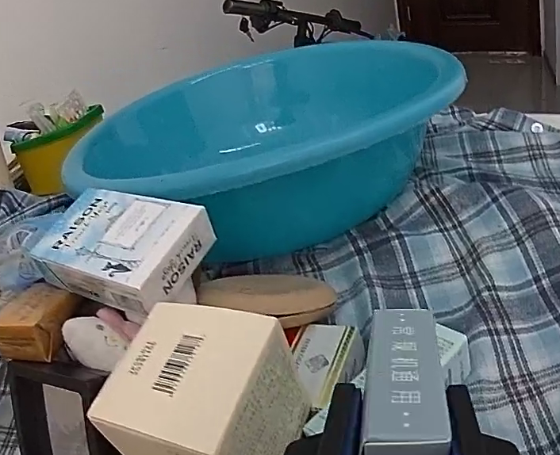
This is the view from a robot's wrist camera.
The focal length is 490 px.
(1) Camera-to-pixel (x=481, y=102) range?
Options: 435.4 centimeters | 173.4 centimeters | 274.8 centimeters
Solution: 274.8 centimeters
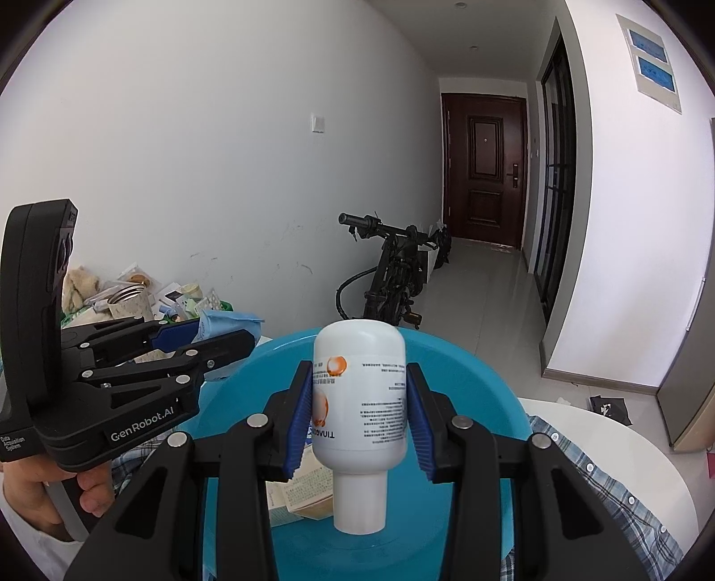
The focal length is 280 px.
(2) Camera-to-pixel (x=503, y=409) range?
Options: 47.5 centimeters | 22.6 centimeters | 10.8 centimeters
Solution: 22.6 centimeters
